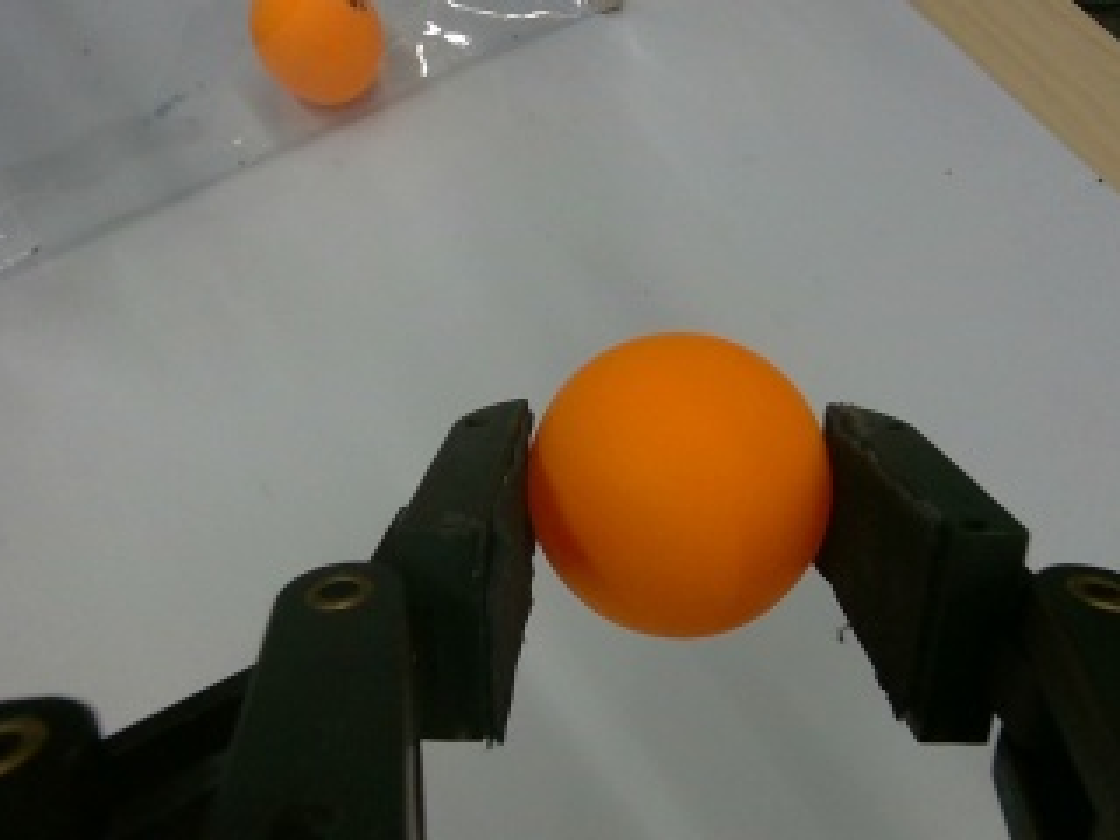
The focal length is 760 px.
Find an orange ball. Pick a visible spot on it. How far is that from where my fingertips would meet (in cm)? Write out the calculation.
Where the fingertips would meet: at (675, 463), depth ≈ 11.2 cm
Orange ball: at (320, 36), depth ≈ 22.7 cm
Forward = object depth - fingertip depth = 22.7 - 11.2 = 11.5 cm
Right of the fingertips ≈ -9.7 cm
Down from the fingertips ≈ -12.2 cm
Straight-line distance = √(forward² + right² + down²) = √(11.5² + (-9.7)² + (-12.2)²) = 19.4 cm
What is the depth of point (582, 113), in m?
0.27
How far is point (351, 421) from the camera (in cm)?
21.5
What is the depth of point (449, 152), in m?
0.25
